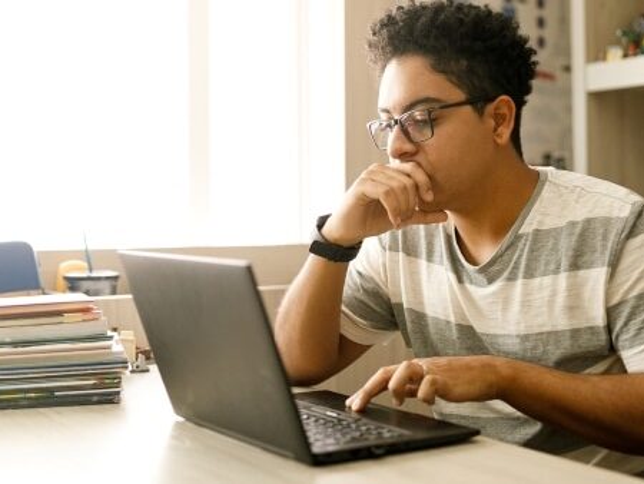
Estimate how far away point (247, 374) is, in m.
1.077
